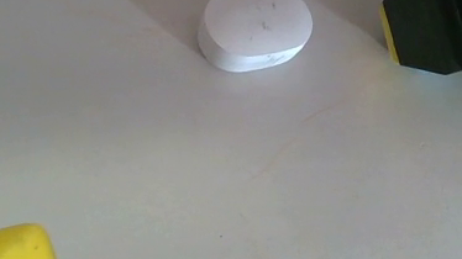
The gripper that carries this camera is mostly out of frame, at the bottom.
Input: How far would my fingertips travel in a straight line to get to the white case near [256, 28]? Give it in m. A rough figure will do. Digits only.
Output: 0.16
